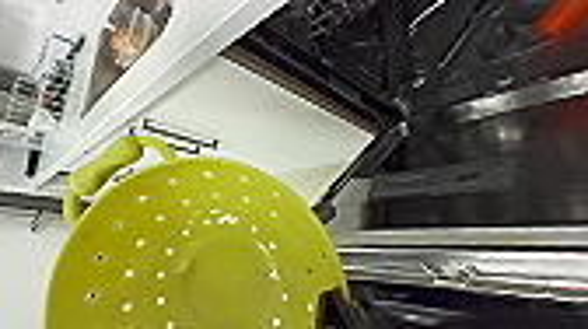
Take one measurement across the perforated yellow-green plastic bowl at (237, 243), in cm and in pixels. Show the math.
True size ≈ 13.3 cm
Opposite edges: (68, 243), (330, 243)
Size in the image = 330 - 68 = 262 px
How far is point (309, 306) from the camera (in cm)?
17.1
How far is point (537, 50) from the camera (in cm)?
68.7
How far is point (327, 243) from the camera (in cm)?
16.0
